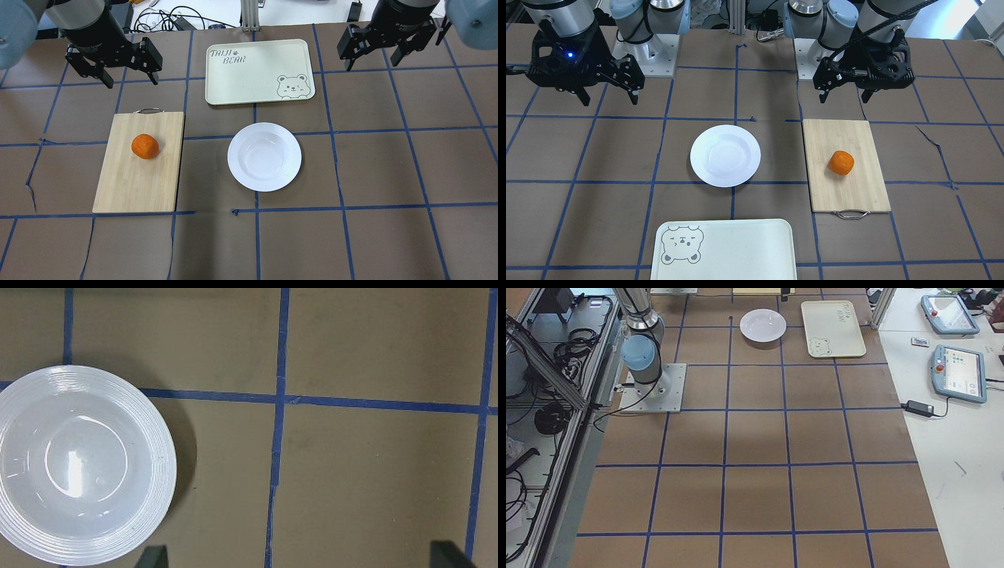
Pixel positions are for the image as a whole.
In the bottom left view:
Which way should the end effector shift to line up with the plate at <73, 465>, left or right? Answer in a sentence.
From the hand's current position, the plate at <73, 465> is to the left.
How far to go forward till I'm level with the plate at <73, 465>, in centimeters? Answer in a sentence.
In the gripper's forward direction, the gap from the tips to the plate at <73, 465> measures 33.2 cm.
